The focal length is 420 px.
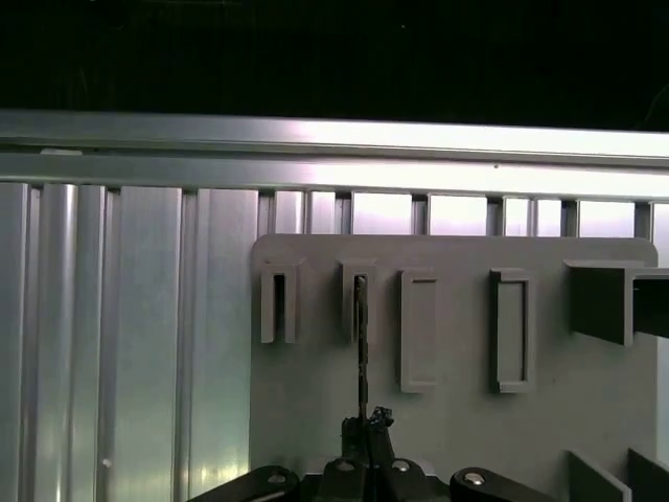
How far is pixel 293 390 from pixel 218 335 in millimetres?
47

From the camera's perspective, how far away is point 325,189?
21.3 cm

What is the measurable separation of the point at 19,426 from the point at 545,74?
1040 mm

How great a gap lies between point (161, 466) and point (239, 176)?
0.507 feet

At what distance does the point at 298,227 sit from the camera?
21.1 centimetres

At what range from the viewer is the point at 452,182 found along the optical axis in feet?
0.700

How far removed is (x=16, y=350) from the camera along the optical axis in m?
0.208

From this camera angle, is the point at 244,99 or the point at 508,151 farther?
the point at 244,99

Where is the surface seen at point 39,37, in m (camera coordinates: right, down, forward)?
(-0.646, -0.483, 0.902)

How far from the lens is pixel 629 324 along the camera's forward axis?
0.565 feet

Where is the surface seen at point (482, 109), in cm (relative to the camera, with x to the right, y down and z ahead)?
(32.5, -32.1, 89.7)

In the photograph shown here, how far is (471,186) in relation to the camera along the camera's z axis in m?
0.214

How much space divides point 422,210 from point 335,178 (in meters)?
0.048

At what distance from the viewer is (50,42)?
90.3 cm

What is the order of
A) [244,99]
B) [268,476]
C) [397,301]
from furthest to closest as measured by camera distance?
1. [244,99]
2. [397,301]
3. [268,476]

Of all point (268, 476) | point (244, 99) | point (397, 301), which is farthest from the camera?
point (244, 99)

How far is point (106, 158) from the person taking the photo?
0.685ft

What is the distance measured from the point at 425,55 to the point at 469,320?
822mm

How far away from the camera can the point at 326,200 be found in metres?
0.212

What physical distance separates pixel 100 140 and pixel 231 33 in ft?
2.640

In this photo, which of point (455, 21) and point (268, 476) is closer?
point (268, 476)

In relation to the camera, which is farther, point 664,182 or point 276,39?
point 276,39

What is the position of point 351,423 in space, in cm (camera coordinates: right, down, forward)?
(0.7, 6.2, 15.5)
